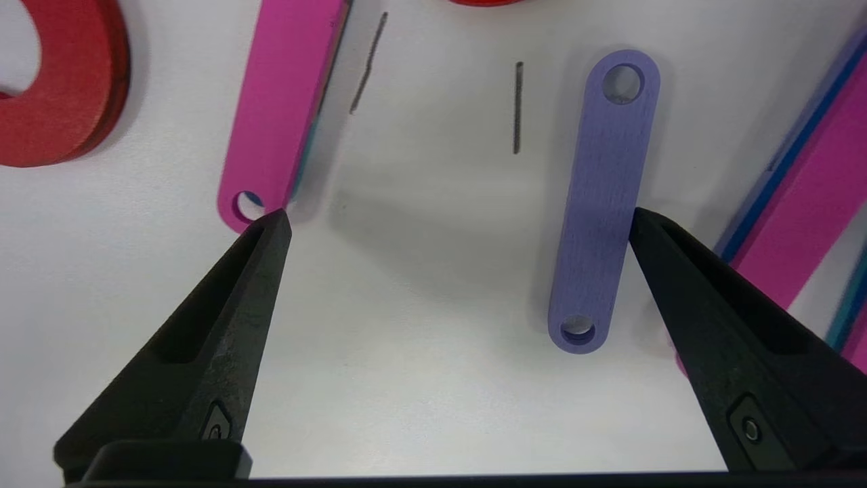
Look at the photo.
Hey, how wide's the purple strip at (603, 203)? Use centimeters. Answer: The purple strip at (603, 203): about 1.9 cm.
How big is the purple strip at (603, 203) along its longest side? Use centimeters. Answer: I make the purple strip at (603, 203) about 9.0 cm.
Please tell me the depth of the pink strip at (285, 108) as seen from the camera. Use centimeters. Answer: That's 11.9 cm.
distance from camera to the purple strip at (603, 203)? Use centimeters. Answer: 12.4 cm or so.
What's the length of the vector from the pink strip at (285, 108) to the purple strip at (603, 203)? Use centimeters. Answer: Straight line: 9.3 cm.
